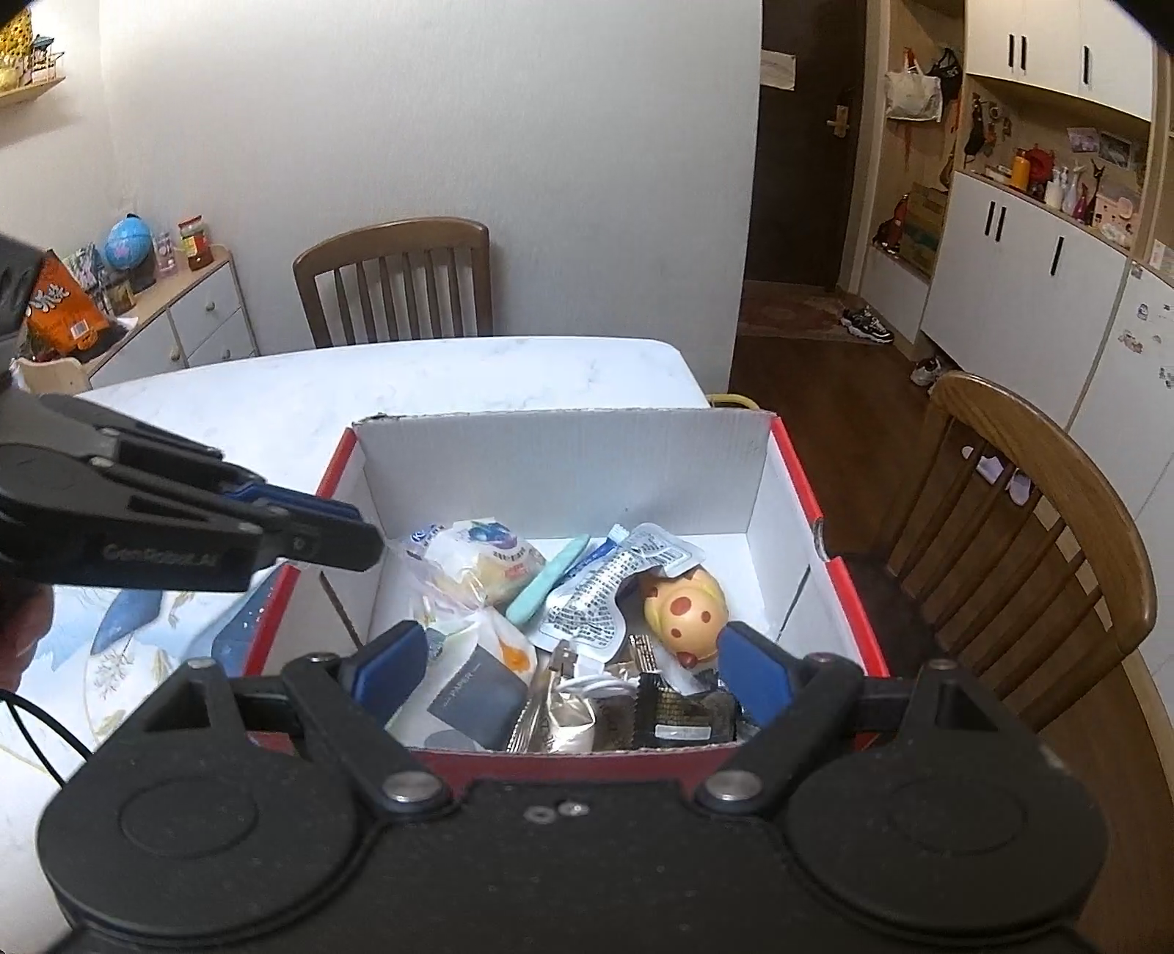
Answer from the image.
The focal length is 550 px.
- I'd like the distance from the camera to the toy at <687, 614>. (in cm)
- Its depth is about 28.7 cm.
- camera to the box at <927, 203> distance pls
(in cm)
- It's 184.3 cm away.
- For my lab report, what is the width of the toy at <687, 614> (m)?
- My estimate is 0.046 m.
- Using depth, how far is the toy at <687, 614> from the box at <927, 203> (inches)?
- Looks like 103.4 in.
